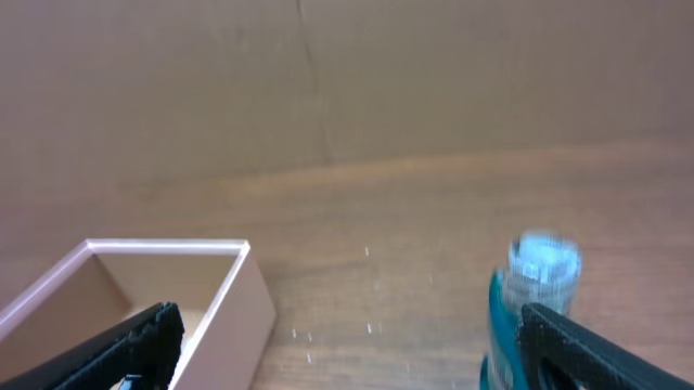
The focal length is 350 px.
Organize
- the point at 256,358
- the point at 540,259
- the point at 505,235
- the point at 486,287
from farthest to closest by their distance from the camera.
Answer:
the point at 505,235 → the point at 486,287 → the point at 256,358 → the point at 540,259

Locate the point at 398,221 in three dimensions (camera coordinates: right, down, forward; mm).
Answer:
(74, 38, 476)

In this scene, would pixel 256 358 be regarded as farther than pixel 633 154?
No

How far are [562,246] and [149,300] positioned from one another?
42.0cm

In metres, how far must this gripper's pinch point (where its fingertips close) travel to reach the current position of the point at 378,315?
0.28

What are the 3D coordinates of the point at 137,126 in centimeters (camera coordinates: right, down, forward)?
(-37.3, -12.2, 63.0)

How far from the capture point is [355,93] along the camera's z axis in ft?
1.88

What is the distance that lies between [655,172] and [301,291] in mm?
500

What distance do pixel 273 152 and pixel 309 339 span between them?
0.38m

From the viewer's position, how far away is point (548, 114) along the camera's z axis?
568mm

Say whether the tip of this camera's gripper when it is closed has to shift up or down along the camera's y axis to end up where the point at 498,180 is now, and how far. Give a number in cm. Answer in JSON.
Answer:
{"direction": "up", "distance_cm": 5.4}

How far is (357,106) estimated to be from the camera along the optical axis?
58.4 cm

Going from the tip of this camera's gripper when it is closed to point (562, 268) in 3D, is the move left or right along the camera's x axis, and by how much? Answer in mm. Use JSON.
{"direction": "right", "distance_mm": 104}

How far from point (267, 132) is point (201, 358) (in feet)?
1.44

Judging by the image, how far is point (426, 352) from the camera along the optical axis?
1.045ft

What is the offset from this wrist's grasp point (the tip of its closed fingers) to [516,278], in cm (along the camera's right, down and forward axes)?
(8.5, 0.7, 7.7)

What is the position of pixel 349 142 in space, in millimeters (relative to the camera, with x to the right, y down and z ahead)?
(10, -90, 622)

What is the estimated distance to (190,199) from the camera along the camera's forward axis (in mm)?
607

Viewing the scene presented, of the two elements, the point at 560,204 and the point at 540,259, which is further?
the point at 560,204

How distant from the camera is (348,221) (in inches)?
19.40

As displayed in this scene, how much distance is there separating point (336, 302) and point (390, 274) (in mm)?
70

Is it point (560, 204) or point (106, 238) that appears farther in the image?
point (106, 238)

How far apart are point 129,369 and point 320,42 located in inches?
20.75

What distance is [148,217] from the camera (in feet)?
1.92

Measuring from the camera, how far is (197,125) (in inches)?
24.45

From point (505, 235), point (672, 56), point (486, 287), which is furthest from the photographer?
point (672, 56)

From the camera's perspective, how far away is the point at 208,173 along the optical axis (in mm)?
678
